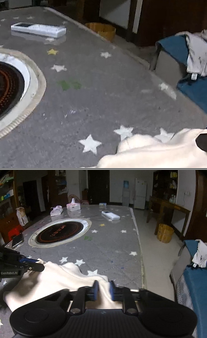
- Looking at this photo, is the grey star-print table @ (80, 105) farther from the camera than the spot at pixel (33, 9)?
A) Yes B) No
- B
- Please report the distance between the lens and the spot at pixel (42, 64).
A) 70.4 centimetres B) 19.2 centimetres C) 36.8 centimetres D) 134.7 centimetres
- C
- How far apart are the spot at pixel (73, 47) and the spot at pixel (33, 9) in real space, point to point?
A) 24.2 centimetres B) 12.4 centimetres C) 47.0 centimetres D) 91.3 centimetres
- C
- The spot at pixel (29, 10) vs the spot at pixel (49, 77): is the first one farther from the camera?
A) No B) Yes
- B
